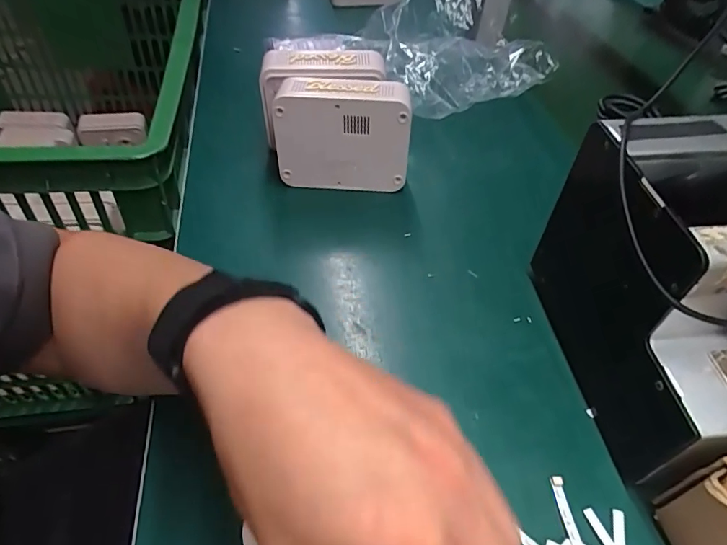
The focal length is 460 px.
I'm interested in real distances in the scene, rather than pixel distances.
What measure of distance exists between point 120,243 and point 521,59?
0.47 meters

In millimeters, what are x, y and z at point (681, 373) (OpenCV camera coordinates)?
(171, 55, 251)

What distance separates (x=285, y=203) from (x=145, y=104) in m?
0.69

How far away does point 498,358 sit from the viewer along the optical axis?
349mm

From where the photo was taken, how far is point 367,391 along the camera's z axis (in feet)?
0.55

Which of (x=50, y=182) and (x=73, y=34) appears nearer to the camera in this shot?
(x=50, y=182)

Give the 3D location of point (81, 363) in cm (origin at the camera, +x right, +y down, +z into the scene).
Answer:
(-17.3, 5.6, 28.5)

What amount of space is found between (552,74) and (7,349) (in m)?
0.56

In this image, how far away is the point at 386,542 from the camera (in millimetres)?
136

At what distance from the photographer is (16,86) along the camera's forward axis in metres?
0.91

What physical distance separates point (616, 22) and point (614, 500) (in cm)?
137.9

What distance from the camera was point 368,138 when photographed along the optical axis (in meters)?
0.43

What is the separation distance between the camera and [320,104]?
0.41m

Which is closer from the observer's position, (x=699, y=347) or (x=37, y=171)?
(x=699, y=347)

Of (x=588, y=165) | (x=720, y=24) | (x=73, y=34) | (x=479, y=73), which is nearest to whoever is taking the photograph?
(x=588, y=165)

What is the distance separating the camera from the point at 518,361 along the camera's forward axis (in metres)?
0.35

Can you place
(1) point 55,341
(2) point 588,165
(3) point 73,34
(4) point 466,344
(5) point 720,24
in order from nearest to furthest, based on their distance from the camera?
(1) point 55,341, (2) point 588,165, (4) point 466,344, (5) point 720,24, (3) point 73,34

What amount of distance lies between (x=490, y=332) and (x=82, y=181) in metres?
0.35

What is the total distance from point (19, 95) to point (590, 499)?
1152 millimetres

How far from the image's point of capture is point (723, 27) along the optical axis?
75.7 cm

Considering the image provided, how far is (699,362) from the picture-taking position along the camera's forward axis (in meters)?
0.25

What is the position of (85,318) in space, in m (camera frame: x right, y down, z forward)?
(-0.167, 0.028, 0.280)
